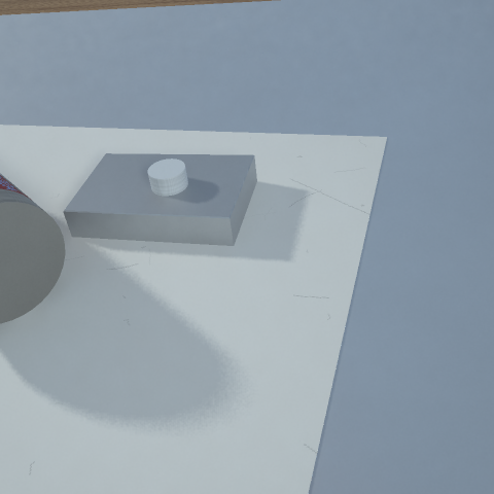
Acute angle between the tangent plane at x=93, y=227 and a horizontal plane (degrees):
90
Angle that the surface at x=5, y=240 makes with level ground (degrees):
90
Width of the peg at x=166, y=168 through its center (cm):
1.9
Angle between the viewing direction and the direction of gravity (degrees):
52
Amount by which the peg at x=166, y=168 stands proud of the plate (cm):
1.0
